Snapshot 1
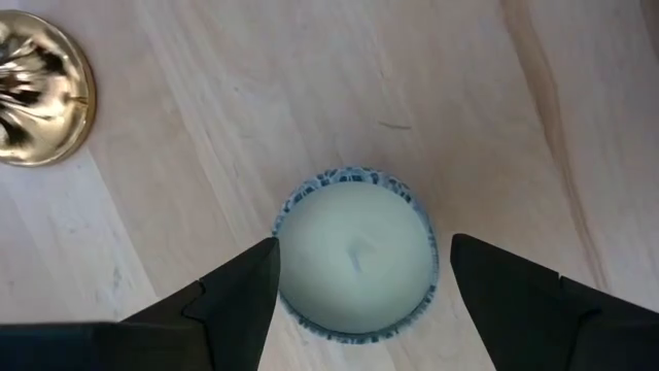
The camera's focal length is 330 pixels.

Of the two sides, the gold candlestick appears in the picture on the left.
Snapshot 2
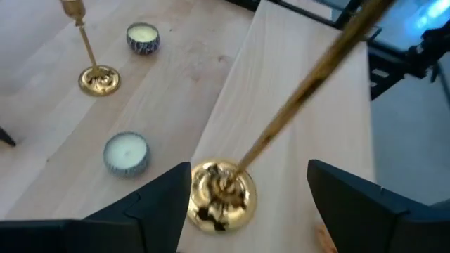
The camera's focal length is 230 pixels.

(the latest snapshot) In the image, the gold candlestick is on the left.
